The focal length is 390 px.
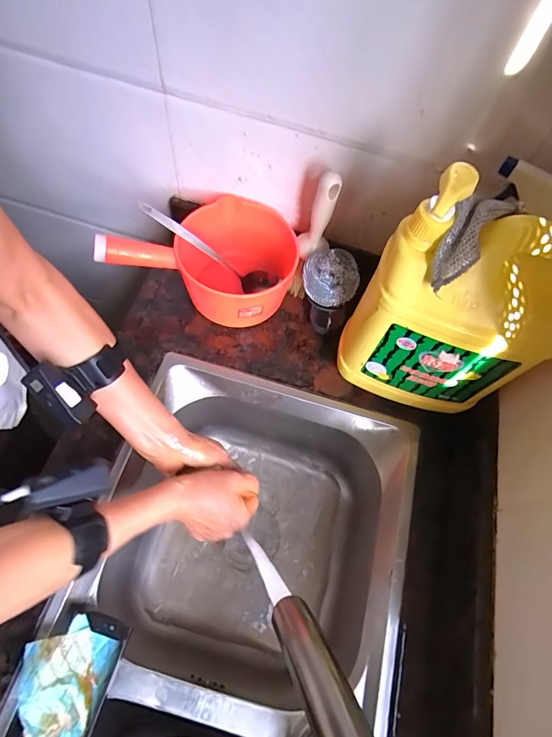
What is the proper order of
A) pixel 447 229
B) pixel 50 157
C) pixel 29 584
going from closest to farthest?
pixel 29 584 → pixel 447 229 → pixel 50 157

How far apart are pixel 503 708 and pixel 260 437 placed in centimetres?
46.1

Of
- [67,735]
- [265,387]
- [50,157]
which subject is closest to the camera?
[67,735]

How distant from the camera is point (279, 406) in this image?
1.953ft

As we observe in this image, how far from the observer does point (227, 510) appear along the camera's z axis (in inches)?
18.42

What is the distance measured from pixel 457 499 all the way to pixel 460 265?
32.1 centimetres

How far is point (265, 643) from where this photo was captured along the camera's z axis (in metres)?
0.60

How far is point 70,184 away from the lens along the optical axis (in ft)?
2.22

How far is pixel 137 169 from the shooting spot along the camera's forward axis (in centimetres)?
61.3

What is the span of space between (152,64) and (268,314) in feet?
1.13

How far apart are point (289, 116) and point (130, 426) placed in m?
0.41

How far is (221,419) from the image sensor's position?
69.2 centimetres

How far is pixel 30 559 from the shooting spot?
0.31 meters

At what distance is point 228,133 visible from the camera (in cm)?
51.9

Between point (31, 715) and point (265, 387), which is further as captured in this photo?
point (265, 387)

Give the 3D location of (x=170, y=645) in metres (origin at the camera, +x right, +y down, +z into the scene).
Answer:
(-0.151, 0.396, 0.560)

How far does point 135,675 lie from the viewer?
0.45 m

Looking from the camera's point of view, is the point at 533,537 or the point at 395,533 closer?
the point at 533,537

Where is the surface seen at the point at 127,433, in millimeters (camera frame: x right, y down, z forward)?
(-174, 76, 457)

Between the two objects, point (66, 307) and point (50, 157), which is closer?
point (66, 307)

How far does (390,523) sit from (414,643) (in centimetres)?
16.2

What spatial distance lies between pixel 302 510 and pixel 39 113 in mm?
753

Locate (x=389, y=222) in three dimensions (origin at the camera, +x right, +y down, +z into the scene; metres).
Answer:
(0.164, -0.211, 0.564)
